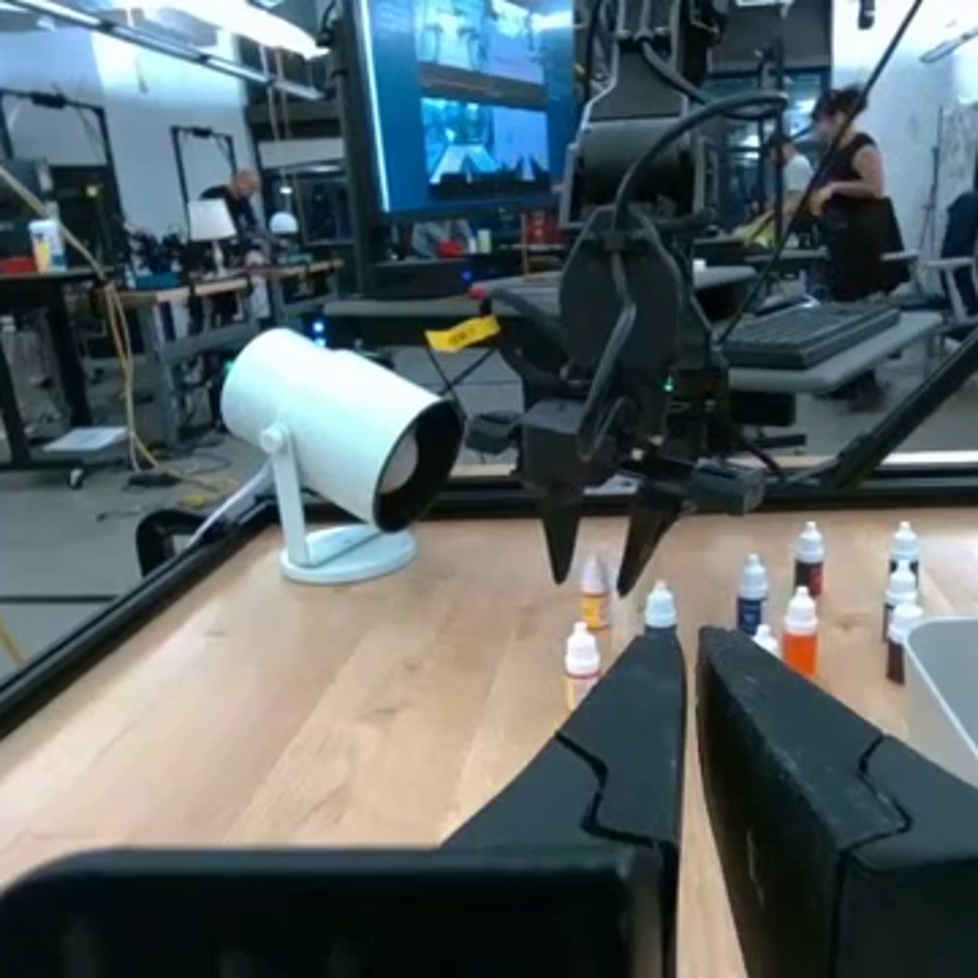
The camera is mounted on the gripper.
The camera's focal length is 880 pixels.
**Numbering the items starting from the image's right edge, which gets number 1, the tiny bottle seen at (800, 609) or the big white cylinder seen at (370, 430)?**
the tiny bottle

**If x runs from the photo's left edge rightward, is the tiny bottle seen at (800, 609)'s x minus the big white cylinder seen at (370, 430)'s x positive?**
yes

**Treating the image as a 2D array with row 0 at the bottom, is the tiny bottle seen at (800, 609) in a higher-numbered row than the big white cylinder seen at (370, 430)?**
no

**If you swept your eyes up from the bottom edge of the picture, which of the tiny bottle seen at (800, 609) or the big white cylinder seen at (370, 430) would you come to first?**
the tiny bottle

